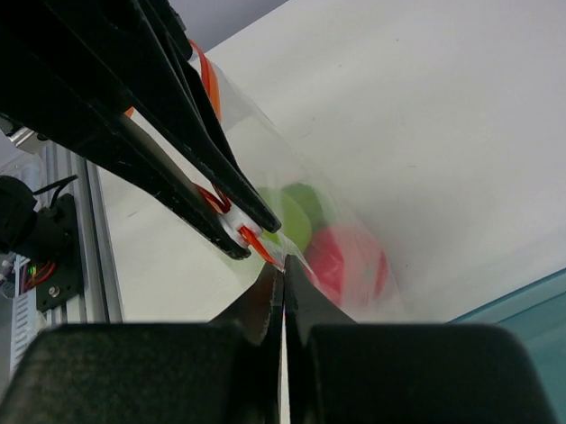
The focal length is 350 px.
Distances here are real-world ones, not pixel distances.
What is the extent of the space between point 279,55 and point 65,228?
1.451ft

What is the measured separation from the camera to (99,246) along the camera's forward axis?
512 mm

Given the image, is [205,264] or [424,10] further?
[424,10]

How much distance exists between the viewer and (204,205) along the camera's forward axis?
0.115m

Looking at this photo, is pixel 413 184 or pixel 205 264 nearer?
pixel 413 184

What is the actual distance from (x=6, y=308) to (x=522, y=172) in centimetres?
69.4

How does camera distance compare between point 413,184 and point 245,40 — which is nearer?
point 413,184

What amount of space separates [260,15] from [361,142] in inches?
17.24

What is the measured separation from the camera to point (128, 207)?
535 millimetres

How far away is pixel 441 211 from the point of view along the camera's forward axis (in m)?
0.368

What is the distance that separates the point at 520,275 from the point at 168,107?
0.339 meters

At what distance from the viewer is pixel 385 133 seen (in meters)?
0.444

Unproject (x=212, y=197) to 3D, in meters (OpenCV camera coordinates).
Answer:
(-0.024, -0.005, 0.120)

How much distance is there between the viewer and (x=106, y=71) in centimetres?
9.2

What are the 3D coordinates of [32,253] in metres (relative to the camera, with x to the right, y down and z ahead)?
(-0.348, 0.058, 0.489)

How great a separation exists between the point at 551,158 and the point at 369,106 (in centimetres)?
21.7

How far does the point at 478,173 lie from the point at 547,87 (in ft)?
0.460

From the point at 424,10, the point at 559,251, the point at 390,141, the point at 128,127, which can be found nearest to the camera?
the point at 128,127

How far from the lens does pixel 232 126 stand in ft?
1.773

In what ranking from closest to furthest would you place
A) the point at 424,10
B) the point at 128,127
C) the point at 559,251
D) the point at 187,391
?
the point at 187,391 < the point at 128,127 < the point at 559,251 < the point at 424,10

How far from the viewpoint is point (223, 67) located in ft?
2.098

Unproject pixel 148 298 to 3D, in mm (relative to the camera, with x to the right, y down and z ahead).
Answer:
(-168, 108, 438)

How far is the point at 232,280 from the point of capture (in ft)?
1.346
